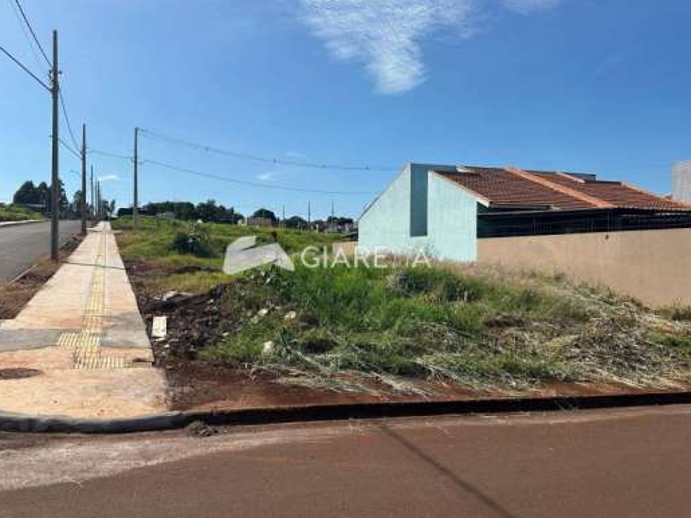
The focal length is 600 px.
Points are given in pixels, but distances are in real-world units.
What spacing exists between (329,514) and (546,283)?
1038 cm

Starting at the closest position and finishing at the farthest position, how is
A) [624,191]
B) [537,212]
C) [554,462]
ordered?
[554,462]
[537,212]
[624,191]

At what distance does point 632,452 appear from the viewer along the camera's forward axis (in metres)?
5.11

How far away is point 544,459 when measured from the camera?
485 centimetres

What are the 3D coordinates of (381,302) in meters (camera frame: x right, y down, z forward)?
(0.57, 0.69, 9.54)

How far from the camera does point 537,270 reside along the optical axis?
15.6 meters

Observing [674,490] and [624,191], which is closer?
[674,490]

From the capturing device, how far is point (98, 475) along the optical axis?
4143 mm

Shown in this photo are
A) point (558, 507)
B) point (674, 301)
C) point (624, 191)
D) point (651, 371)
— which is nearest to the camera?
point (558, 507)

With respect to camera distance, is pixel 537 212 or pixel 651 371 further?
pixel 537 212

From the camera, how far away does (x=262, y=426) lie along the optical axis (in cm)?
554

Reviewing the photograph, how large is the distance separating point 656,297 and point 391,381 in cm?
790

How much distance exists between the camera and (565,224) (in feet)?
66.8

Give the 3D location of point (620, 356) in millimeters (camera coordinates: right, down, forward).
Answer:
(3833, 1357, 8490)

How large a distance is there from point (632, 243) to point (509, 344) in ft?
19.6

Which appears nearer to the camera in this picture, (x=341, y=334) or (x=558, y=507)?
(x=558, y=507)

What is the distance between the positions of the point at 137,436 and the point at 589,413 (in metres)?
4.61

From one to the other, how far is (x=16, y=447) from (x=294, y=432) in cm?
225

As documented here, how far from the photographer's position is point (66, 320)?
32.8ft

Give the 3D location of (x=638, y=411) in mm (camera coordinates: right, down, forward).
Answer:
(3219, 1678, 6715)

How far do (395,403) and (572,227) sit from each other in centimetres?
1585

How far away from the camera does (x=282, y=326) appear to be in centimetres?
842

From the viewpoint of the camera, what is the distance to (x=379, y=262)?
15.4 metres
